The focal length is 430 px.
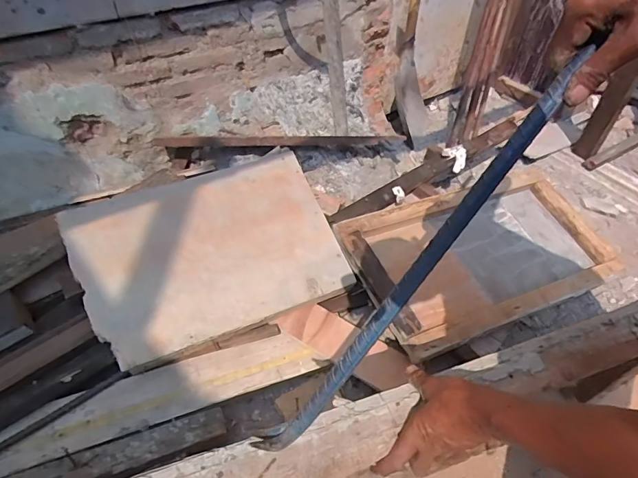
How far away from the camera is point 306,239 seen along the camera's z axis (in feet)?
3.479

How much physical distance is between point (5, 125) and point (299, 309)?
769mm

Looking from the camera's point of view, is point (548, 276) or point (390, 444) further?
point (548, 276)

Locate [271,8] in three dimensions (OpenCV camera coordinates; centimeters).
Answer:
(-13.5, -65.1, 121.6)

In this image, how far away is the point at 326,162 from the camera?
1.344m

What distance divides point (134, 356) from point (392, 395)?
55.9 centimetres

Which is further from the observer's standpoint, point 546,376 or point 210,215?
point 210,215

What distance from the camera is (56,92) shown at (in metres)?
0.960

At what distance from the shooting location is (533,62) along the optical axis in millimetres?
1978

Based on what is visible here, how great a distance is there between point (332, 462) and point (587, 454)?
26.6 centimetres

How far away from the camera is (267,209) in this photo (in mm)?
1068

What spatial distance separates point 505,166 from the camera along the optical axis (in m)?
0.394

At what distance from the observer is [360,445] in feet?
1.627

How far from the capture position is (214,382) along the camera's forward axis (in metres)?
0.937

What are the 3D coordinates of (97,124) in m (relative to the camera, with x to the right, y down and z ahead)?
(-0.553, -0.285, 1.073)

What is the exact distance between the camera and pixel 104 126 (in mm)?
1089

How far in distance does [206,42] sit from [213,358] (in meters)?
0.816

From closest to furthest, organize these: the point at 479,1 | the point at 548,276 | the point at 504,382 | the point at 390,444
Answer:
the point at 390,444
the point at 504,382
the point at 548,276
the point at 479,1

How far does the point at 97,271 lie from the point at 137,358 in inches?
8.23

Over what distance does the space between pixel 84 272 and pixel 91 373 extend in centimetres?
20.7

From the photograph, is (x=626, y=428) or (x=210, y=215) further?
(x=210, y=215)

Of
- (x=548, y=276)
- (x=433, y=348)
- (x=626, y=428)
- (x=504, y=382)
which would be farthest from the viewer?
(x=548, y=276)

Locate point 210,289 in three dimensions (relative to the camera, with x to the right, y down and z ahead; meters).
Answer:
(-0.239, 0.111, 0.949)
